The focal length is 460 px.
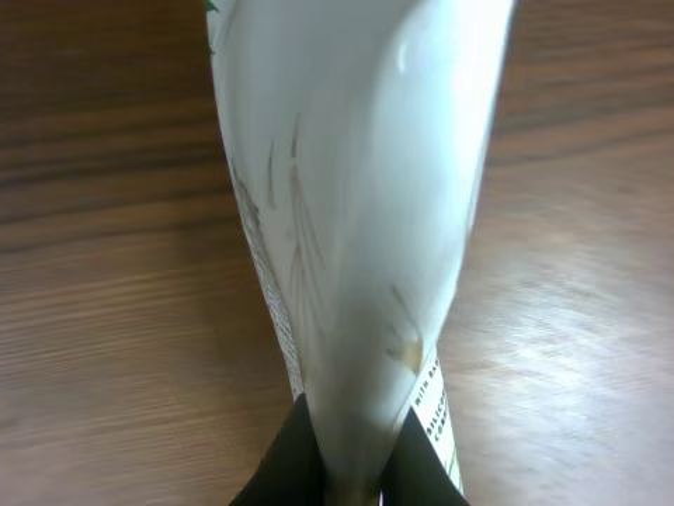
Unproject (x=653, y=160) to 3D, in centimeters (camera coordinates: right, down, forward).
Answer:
(10.1, -2.9, 14.2)

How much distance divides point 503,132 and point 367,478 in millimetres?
105

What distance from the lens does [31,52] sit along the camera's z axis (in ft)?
0.392

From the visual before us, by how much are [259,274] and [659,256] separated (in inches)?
5.31

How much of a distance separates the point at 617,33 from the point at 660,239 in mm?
69

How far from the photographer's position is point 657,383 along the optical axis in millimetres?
170

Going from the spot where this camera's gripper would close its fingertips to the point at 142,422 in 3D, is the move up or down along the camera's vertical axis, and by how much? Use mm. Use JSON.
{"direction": "down", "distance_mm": 24}

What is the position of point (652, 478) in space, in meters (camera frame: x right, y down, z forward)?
(0.130, 0.093, 0.185)

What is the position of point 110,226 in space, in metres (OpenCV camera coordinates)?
(-0.067, -0.008, 0.136)

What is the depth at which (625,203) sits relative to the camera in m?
0.146

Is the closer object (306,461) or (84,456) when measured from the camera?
(306,461)

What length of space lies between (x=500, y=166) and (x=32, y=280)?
14.7 cm

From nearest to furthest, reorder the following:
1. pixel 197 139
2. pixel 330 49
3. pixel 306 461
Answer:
pixel 306 461, pixel 330 49, pixel 197 139

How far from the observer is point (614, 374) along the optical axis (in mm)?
167

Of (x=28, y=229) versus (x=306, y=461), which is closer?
(x=306, y=461)

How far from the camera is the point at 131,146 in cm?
12.9

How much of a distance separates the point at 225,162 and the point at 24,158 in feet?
0.181

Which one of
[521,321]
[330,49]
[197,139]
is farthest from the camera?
[521,321]

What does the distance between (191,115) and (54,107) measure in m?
0.037

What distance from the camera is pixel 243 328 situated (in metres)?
0.149

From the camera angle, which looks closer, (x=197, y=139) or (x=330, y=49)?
(x=330, y=49)

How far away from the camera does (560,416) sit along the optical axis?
0.560ft

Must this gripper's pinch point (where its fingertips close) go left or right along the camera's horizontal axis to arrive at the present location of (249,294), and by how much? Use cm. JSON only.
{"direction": "left", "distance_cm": 2.9}

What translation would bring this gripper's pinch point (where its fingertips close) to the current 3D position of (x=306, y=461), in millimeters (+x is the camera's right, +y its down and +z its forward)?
(-6, -4, -28)

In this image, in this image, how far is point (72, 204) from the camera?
133 mm

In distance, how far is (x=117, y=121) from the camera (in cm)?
12.7

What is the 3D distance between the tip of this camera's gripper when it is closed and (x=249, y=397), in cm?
7.2
